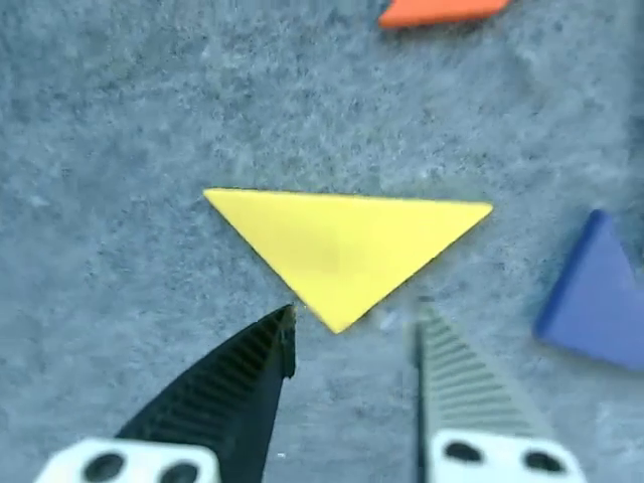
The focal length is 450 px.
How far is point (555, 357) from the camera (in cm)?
16.3
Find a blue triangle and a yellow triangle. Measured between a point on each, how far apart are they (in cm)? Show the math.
Blue triangle: at (591, 316), depth ≈ 14.9 cm
Yellow triangle: at (343, 251), depth ≈ 15.8 cm
Gap across the image ≈ 8.3 cm
Depth gap = 15.8 − 14.9 = 0.9 cm
Total distance = √(gap across the image² + depth gap²) = √(8.3² + 0.9²) = 8.3 cm
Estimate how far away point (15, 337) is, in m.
0.192
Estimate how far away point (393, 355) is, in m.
0.171
